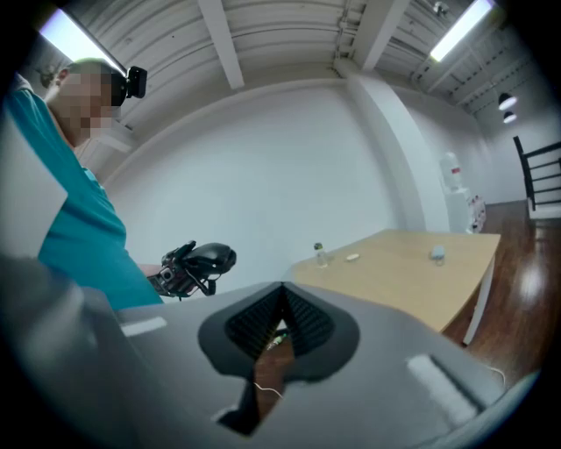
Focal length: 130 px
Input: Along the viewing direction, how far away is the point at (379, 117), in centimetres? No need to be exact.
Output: Looks like 95 cm.
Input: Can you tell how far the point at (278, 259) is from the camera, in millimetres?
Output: It's roughly 1125 mm from the lens.
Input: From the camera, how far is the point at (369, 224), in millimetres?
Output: Estimated at 1117 mm.
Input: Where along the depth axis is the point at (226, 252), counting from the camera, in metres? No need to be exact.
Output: Somewhere near 0.24 m.
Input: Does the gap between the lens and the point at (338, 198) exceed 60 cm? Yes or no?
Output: Yes
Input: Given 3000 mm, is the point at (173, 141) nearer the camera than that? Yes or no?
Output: Yes
